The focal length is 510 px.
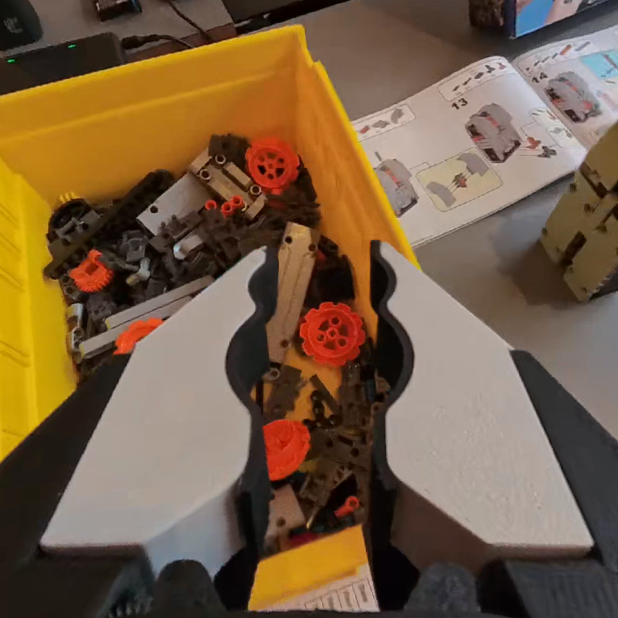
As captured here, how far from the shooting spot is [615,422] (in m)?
0.299

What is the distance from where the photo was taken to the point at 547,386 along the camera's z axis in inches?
3.37

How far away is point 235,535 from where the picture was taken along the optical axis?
74mm

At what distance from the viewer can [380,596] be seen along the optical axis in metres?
0.262

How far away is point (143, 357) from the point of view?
3.76 inches
